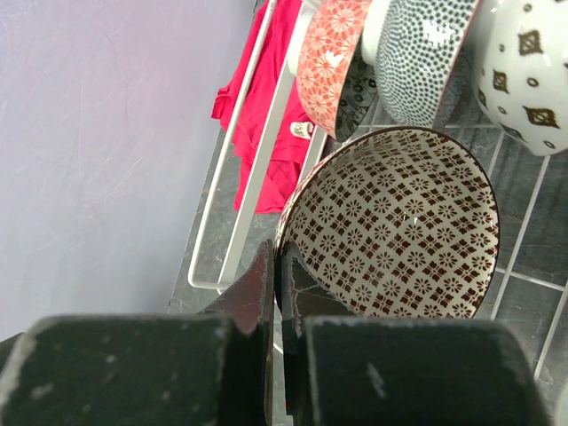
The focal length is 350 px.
hey which is further back, the spot at pixel (78, 32) or the spot at pixel (414, 349)
spot at pixel (78, 32)

hey which is further back, the spot at pixel (441, 242) or the spot at pixel (516, 67)
spot at pixel (441, 242)

hey which is further back, the spot at pixel (343, 274) or the spot at pixel (39, 157)
spot at pixel (39, 157)

How far is the spot at pixel (39, 157) to the spot at pixel (516, 67)? I need it in centimetres.
63.1

what is distance between the spot at pixel (485, 237) and the spot at pixel (441, 242)
I need it in centimetres.
2.2

So how far away from us is the spot at pixel (485, 237) in this picture? I need it in centimetres.
17.7

Straight-line distance, the spot at pixel (343, 274) to the spot at pixel (78, 32)? I need it in centimetres.
58.2

